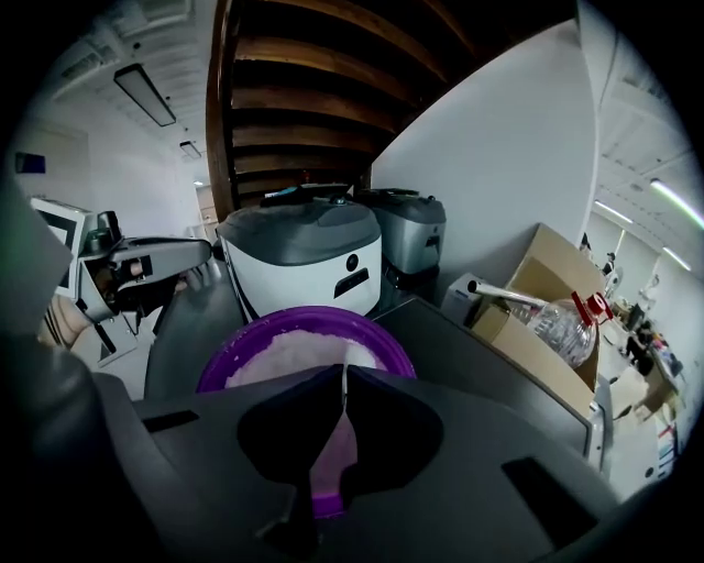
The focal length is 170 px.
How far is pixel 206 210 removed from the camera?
9.589 feet

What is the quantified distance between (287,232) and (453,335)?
0.447m

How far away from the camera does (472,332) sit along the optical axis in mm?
336

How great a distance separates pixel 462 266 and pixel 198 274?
386.8 centimetres

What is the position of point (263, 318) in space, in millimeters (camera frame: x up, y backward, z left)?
(-33, -154, 85)

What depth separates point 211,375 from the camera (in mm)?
108

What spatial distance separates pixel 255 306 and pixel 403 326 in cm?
42.9

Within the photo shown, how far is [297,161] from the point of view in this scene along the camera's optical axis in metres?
1.133

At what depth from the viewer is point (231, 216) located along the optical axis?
1.665ft

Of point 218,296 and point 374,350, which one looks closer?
point 374,350

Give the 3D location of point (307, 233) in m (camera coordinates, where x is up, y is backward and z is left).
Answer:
(0.118, -0.366, 0.094)

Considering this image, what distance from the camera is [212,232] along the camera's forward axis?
2.897m

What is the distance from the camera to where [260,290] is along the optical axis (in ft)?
1.379

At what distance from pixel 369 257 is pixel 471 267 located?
3.216ft

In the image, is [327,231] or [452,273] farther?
[452,273]

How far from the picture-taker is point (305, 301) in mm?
419

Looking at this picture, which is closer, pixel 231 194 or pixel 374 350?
pixel 374 350
